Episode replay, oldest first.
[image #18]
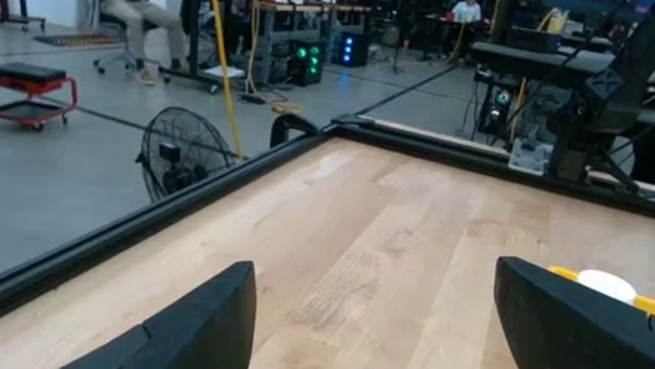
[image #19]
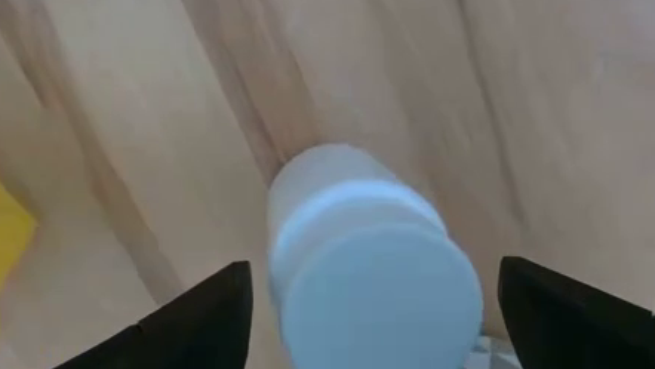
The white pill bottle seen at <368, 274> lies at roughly 78 mm from the camera.
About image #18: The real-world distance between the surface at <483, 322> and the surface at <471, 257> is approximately 109 mm.
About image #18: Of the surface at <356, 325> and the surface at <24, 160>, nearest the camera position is the surface at <356, 325>.
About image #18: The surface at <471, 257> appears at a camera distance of 492 mm.
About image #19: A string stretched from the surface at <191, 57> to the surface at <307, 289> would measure 83 mm.
